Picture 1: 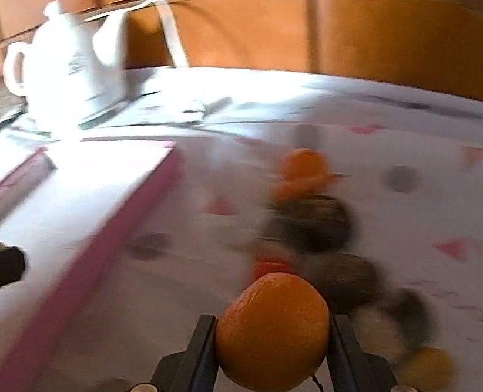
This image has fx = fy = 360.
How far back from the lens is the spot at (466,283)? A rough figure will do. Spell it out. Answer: Twenty centimetres
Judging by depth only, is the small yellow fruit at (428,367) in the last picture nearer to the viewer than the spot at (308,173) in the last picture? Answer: Yep
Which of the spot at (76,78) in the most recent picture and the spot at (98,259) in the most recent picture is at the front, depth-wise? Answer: The spot at (98,259) in the most recent picture
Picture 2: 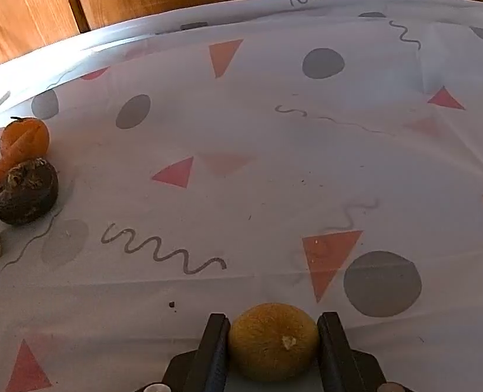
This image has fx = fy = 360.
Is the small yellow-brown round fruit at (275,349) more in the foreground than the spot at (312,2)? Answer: Yep
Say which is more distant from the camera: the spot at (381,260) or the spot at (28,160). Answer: The spot at (28,160)
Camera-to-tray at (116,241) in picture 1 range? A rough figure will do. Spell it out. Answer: Twenty-five centimetres
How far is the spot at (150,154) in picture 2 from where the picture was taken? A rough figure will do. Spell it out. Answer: Twenty-one centimetres
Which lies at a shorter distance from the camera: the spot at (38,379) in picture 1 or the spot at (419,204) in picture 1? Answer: The spot at (38,379) in picture 1
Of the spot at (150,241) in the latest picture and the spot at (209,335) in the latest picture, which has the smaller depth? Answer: The spot at (209,335) in the latest picture
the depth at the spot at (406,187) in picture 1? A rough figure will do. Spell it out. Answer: Twenty-eight centimetres
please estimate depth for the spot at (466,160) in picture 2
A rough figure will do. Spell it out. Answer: Sixteen centimetres
